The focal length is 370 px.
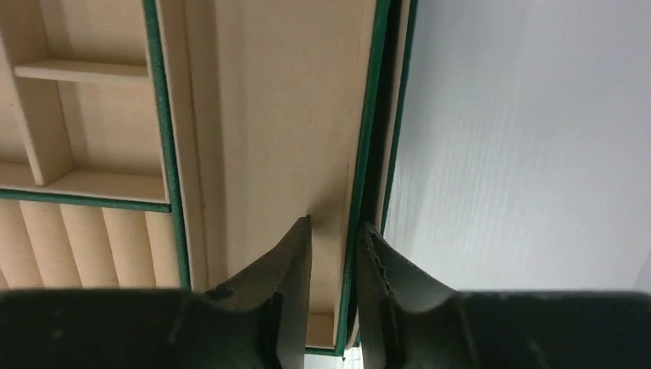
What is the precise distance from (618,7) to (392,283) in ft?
0.54

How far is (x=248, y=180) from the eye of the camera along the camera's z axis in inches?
5.79

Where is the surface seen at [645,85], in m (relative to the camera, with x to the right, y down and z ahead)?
(0.149, -0.046, 0.164)

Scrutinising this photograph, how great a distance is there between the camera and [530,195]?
192mm

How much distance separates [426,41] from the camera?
16.6 cm

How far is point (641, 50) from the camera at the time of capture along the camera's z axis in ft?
0.52

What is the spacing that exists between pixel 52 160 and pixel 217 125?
0.218 feet

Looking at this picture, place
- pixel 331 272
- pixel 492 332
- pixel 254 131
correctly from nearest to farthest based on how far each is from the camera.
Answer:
pixel 492 332 < pixel 254 131 < pixel 331 272

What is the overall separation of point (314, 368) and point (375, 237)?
0.617 feet

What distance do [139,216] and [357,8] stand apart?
11.5cm

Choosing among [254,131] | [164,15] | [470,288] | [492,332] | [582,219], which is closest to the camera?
[492,332]

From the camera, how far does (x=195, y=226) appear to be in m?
0.15

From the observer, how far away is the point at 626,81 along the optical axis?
0.16 metres

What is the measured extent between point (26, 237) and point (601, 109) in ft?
0.88

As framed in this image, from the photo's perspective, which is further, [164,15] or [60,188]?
[60,188]

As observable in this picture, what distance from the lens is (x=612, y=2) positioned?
0.15 meters

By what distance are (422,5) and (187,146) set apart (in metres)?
0.12

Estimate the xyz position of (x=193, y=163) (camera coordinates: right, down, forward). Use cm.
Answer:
(-5.0, -0.8, 14.0)

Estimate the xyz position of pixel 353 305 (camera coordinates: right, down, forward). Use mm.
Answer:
(12, 52, 158)

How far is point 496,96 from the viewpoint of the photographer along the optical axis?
0.567 ft

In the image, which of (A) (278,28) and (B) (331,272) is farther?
(B) (331,272)

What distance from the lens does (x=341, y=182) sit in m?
0.14
